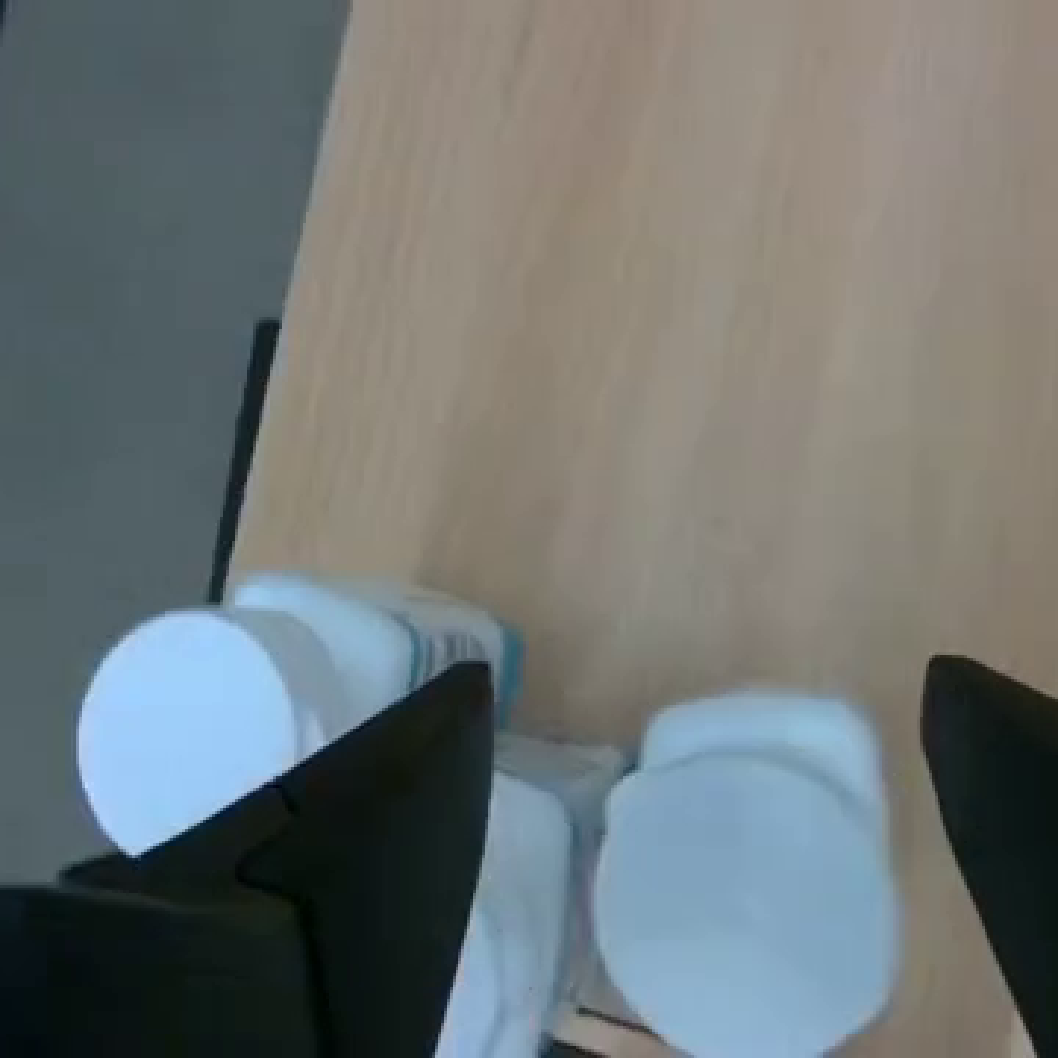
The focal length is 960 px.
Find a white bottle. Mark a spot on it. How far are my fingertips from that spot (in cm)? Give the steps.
Where the fingertips would meet: at (708, 705), depth ≈ 11.0 cm
White bottle: at (745, 894), depth ≈ 12.1 cm
Forward = object depth − fingertip depth = 12.1 − 11.0 = 1.1 cm
Right of the fingertips ≈ 0.6 cm
Down from the fingertips ≈ 2.6 cm
Total distance = √(forward² + right² + down²) = √(1.1² + 0.6² + 2.6²) = 2.9 cm
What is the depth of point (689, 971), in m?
0.122
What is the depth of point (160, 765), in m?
0.140
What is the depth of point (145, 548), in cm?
144.1
